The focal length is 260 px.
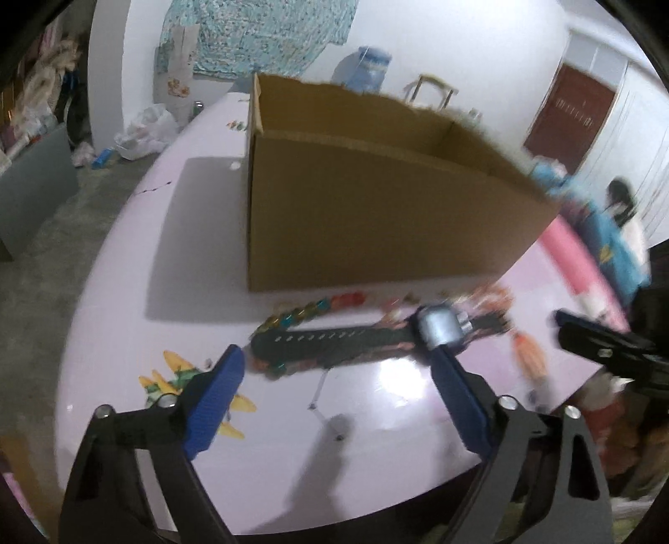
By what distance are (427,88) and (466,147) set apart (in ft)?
6.55

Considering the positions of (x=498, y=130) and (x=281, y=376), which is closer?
(x=281, y=376)

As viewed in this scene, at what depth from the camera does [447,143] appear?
329 millimetres

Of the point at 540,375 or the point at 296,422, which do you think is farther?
the point at 540,375

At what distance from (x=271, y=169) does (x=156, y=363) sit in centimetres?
12.8

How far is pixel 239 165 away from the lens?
26.9cm

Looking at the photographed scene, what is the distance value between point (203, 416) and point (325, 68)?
2099 millimetres

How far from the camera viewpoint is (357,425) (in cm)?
13.5

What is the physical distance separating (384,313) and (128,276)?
19.9 centimetres

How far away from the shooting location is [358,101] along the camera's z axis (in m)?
0.26

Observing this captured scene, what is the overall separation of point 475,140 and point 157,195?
0.40 metres

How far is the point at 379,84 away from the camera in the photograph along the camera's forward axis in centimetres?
141.9

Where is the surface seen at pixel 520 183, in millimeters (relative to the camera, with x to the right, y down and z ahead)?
(224, -119, 234)

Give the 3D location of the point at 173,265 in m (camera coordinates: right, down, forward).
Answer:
(-0.121, -0.013, 0.167)

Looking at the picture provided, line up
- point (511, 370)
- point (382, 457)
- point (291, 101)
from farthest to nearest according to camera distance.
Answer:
point (291, 101)
point (511, 370)
point (382, 457)

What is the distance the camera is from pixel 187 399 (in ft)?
0.22

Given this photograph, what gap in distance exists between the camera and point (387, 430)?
0.446 ft

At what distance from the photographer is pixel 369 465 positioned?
0.395ft

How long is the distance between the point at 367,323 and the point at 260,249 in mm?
90

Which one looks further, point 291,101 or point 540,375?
point 291,101

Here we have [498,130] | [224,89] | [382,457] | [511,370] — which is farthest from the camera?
[498,130]

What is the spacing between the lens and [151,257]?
0.17 metres

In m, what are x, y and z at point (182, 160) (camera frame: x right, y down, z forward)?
(-0.190, -0.152, 0.254)
